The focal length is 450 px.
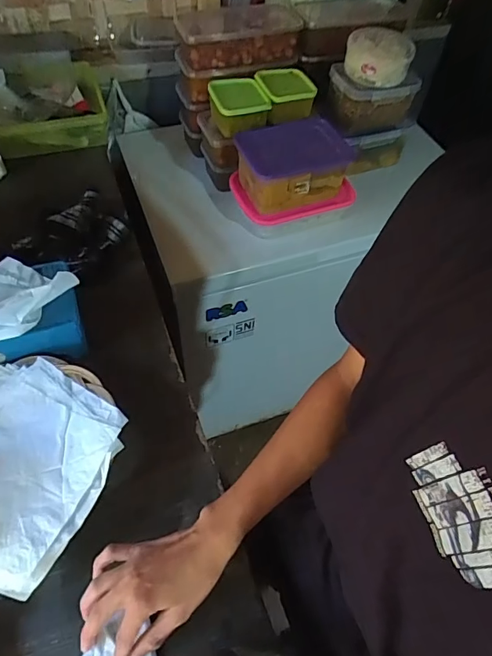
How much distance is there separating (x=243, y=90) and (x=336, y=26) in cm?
29.1

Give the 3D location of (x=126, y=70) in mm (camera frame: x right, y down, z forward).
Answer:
(-290, -625, 1099)

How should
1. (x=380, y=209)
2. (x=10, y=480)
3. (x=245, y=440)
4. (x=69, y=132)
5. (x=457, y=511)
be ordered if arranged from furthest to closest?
(x=245, y=440) → (x=380, y=209) → (x=69, y=132) → (x=10, y=480) → (x=457, y=511)

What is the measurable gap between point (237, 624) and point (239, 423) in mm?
1085

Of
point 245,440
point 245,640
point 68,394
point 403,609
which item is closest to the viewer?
point 403,609

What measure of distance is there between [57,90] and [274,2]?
0.527m

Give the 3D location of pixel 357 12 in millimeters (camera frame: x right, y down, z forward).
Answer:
(258, -727, 1042)

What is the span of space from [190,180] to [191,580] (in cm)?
84.4

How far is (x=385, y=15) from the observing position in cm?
108.6

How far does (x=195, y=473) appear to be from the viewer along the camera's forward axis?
1.915 feet

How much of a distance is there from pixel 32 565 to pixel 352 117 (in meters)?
0.966

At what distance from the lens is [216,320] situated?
3.345 feet

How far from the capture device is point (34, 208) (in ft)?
2.982

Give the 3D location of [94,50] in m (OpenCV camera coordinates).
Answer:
(-0.366, -0.669, 1.090)

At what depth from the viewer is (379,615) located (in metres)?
0.390

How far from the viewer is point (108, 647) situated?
1.543 ft

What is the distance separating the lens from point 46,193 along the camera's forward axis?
933 mm

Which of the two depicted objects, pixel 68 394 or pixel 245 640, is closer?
pixel 245 640

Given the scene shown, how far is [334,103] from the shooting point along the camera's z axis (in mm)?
963

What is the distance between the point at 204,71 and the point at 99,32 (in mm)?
366

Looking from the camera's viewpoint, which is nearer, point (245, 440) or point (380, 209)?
point (380, 209)

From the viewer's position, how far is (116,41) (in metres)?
1.144

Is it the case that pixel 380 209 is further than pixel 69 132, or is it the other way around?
pixel 380 209
